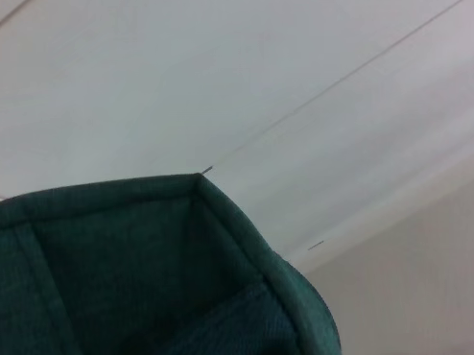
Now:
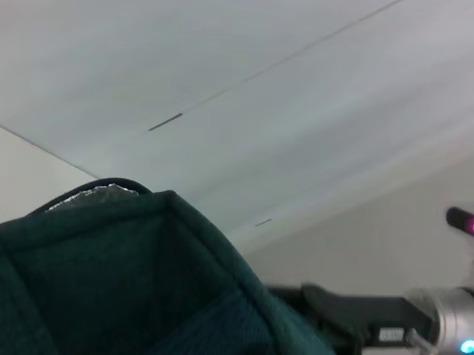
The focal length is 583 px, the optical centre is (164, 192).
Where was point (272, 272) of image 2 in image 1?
[333, 292]
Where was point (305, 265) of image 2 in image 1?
[366, 281]
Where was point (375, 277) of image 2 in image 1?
[441, 286]
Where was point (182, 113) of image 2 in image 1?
[214, 164]
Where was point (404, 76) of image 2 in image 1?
[432, 96]
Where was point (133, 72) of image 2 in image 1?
[157, 142]
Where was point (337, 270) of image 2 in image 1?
[400, 283]
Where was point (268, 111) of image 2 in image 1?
[297, 151]
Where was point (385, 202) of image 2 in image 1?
[441, 209]
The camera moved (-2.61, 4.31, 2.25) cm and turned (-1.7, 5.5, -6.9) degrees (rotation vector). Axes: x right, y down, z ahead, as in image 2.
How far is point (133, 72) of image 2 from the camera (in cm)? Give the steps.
Same point in image 1: (157, 142)
Lens distortion: small
With the camera's turn undone = (157, 142) rotated by (1.7, -5.5, 6.9) degrees = (108, 120)
Disparity in y = 120 - 72 = 48 px
Pixels from centre = 120 - 192 = -72 px
Depth = (focal length · move down - pixels from centre · move ahead) / disparity = (583 · 4.31 - (-72) · 2.25) / 48 = (2512.73 - (-162)) / 48 = 2674.73 / 48 = 55.7 cm
